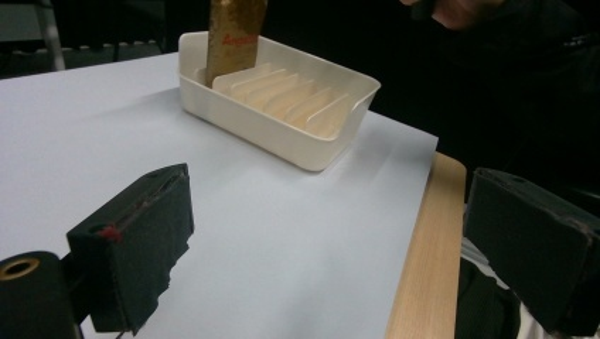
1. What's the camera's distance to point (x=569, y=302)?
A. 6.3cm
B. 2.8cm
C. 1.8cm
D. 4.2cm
A. 6.3cm
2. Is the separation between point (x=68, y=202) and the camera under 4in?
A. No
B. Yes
A. No
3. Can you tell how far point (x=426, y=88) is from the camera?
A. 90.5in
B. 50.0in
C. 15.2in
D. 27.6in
D. 27.6in
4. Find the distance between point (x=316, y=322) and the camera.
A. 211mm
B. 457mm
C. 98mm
A. 211mm
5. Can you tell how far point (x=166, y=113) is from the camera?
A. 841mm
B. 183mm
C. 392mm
C. 392mm
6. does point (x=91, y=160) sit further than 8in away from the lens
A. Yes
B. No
A. Yes
